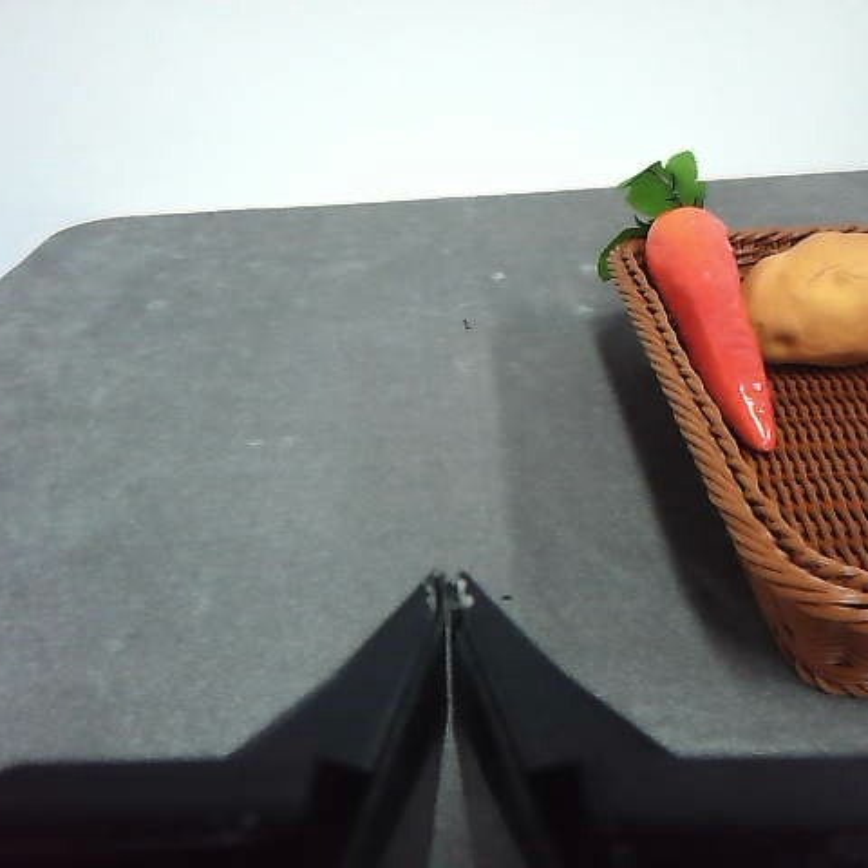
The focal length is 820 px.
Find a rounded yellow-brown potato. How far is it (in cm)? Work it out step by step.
Location: (834, 299)
Edge pixels: (838, 234), (838, 364)
Apparent size = 364 - 234 = 130 px
Physical size ≈ 6.2 cm
Distance = focal length · physical size / apparent size = 820 · 6.2 / 130 = 39.1 cm
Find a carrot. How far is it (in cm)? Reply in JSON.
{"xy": [689, 252], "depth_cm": 39.0}
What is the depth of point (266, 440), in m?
0.394
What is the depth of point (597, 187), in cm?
72.4
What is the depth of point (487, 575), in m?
0.308
